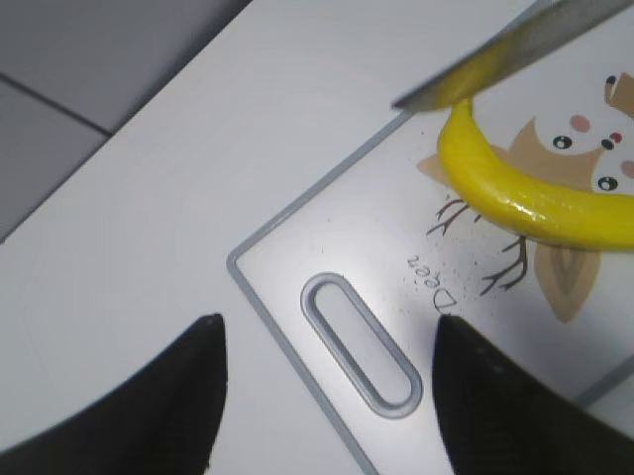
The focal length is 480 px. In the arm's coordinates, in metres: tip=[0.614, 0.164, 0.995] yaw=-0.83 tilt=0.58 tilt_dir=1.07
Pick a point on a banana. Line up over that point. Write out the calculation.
Banana: pixel (545, 212)
Where the gripper would land: (391, 331)
Gap right in the image ≈ 0.095 m
Gap up in the image ≈ 0.073 m
Image right, in the arm's axes = (cos(yaw), sin(yaw)) = (cos(-0.83), sin(-0.83)) = (0.675, -0.738)
Image up, in the arm's axes = (-sin(yaw), cos(yaw)) = (0.738, 0.675)
Move = gap right · image right + gap up · image up = 0.095 · (0.675, -0.738) + 0.073 · (0.738, 0.675) = (0.118, -0.021) m
Goal = tip + move = (0.614, 0.164) + (0.118, -0.021) = (0.732, 0.143) m
Length of the move = √(0.118² + (-0.021)²) = 0.120 m
Lined up before moving (within 0.02 m)? 0.120 ≥ 0.02, so no
